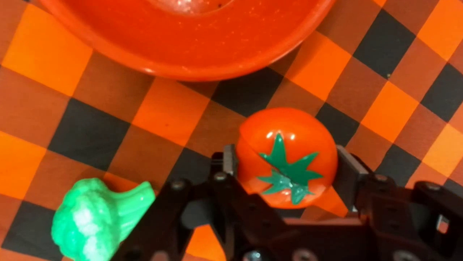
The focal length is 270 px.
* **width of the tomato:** 5.6 cm
